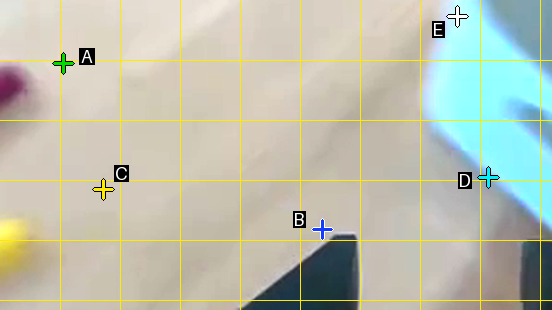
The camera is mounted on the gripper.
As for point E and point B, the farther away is point B.
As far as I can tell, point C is 22.8 centimeters from the camera.
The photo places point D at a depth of 23.0 centimeters.
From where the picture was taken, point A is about 24.4 centimeters away.
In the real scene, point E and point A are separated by 14.6 centimeters, point to point.
